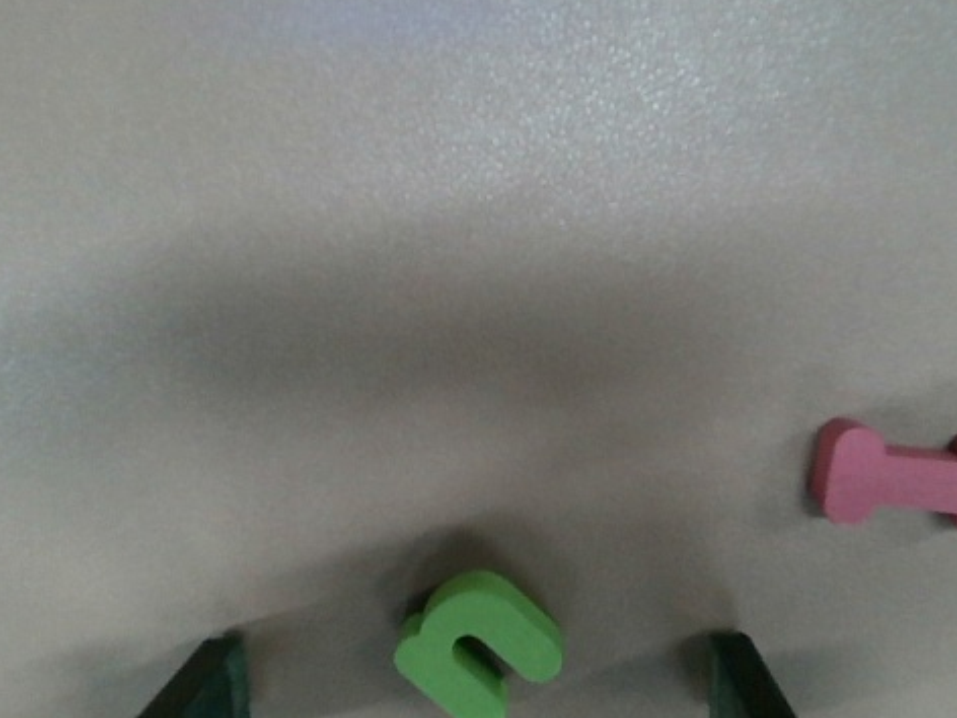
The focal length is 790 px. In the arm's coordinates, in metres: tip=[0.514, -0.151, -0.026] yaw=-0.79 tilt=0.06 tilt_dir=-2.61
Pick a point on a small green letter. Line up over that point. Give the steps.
Small green letter: pixel (479, 605)
Spot straight below the gripper: (479, 649)
Offset right in the picture ≈ 0.003 m
Offset up in the picture ≈ 0.024 m
Picture right, in the arm's axes = (cos(yaw), sin(yaw)) = (cos(-0.79), sin(-0.79)) = (0.704, -0.710)
Picture up, in the arm's axes = (-sin(yaw), cos(yaw)) = (0.710, 0.704)
Move = offset right · picture right + offset up · picture up = 0.003 · (0.704, -0.710) + 0.024 · (0.710, 0.704) = (0.019, 0.015) m
New position = tip + move = (0.514, -0.151) + (0.019, 0.015) = (0.533, -0.136) m
Length of the move = √(0.019² + 0.015²) = 0.024 m
Already lined up (within 0.02 m)? 0.024 ≥ 0.02, so no
